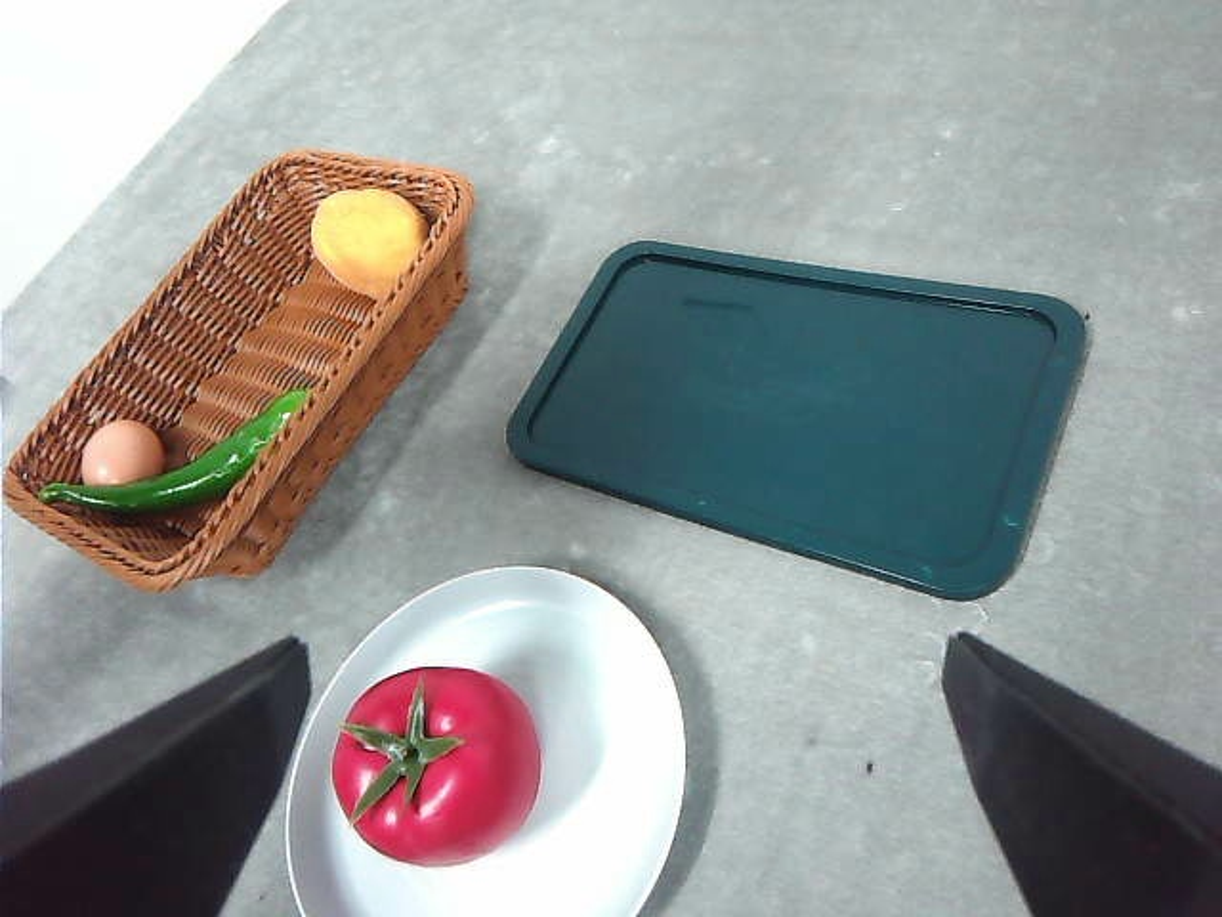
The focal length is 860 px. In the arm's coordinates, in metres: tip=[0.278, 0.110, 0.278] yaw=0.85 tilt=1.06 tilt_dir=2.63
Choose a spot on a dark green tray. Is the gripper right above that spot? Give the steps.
Dark green tray: at (802, 409)
Spot straight below the gripper: below the picture
Gap right in the picture: about 0.011 m
Gap up in the picture: about 0.229 m
Picture right, in the arm's axes = (cos(yaw), sin(yaw)) = (cos(0.85), sin(0.85)) = (0.660, 0.751)
Picture up, in the arm's axes = (-sin(yaw), cos(yaw)) = (-0.751, 0.660)
Move = gap right * picture right + gap up * picture up = 0.011 * (0.660, 0.751) + 0.229 * (-0.751, 0.660) = (-0.165, 0.159) m
Target = tip + move = (0.278, 0.110) + (-0.165, 0.159) = (0.113, 0.269) m
Length of the move = sqrt((-0.165)^2 + 0.159^2) = 0.229 m
Lined up (within 0.02 m)? 0.229 >= 0.02, so no
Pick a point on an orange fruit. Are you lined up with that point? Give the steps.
Orange fruit: at (367, 237)
Spot straight below the gripper: below the picture
Gap right in the picture: about -0.218 m
Gap up in the picture: about 0.361 m
Picture right, in the arm's axes = (cos(yaw), sin(yaw)) = (cos(0.85), sin(0.85)) = (0.660, 0.751)
Picture up, in the arm's axes = (-sin(yaw), cos(yaw)) = (-0.751, 0.660)
Move = gap right * picture right + gap up * picture up = -0.218 * (0.660, 0.751) + 0.361 * (-0.751, 0.660) = (-0.415, 0.075) m
Target = tip + move = (0.278, 0.110) + (-0.415, 0.075) = (-0.137, 0.185) m
Length of the move = sqrt((-0.415)^2 + 0.075^2) = 0.422 m
Lined up (within 0.02 m)? 0.422 >= 0.02, so no
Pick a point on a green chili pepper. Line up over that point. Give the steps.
Green chili pepper: at (193, 469)
Spot straight below the gripper: below the picture
Gap right in the picture: about -0.329 m
Gap up in the picture: about 0.242 m
Picture right, in the arm's axes = (cos(yaw), sin(yaw)) = (cos(0.85), sin(0.85)) = (0.660, 0.751)
Picture up, in the arm's axes = (-sin(yaw), cos(yaw)) = (-0.751, 0.660)
Move = gap right * picture right + gap up * picture up = -0.329 * (0.660, 0.751) + 0.242 * (-0.751, 0.660) = (-0.399, -0.087) m
Target = tip + move = (0.278, 0.110) + (-0.399, -0.087) = (-0.121, 0.023) m
Length of the move = sqrt((-0.399)^2 + (-0.087)^2) = 0.408 m
Lined up already (within 0.02 m)? 0.408 >= 0.02, so no
